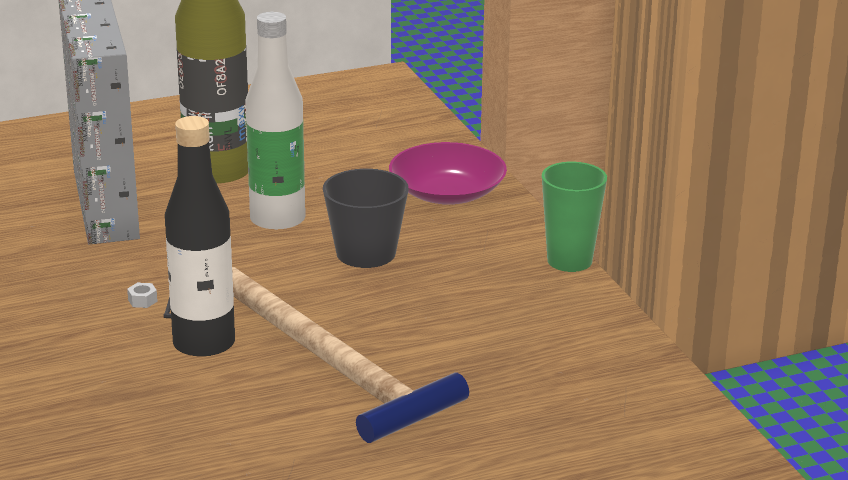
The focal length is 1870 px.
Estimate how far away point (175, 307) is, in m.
1.77
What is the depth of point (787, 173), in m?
3.08
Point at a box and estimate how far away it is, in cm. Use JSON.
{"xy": [100, 119], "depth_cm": 190.5}
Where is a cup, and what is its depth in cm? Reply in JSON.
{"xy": [572, 213], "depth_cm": 188.9}
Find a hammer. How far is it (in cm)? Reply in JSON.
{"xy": [355, 366], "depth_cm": 172.7}
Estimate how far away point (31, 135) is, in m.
2.20
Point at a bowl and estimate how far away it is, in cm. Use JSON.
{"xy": [449, 171], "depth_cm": 211.5}
